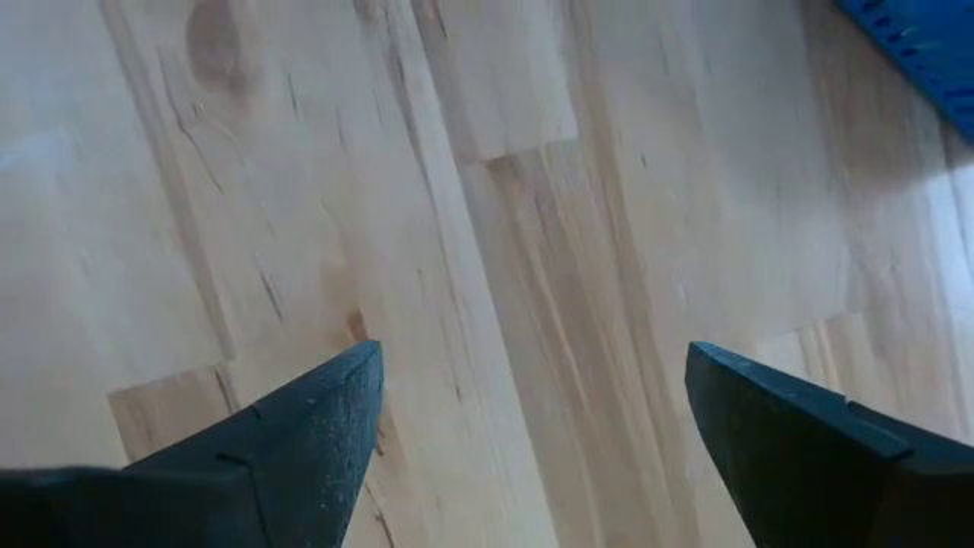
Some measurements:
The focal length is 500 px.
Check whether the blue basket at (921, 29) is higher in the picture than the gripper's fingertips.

yes

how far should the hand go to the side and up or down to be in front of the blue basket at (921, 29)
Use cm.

right 12.4 cm / up 7.4 cm

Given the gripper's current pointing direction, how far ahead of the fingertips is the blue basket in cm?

7.7 cm

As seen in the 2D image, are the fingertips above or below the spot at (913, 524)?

above

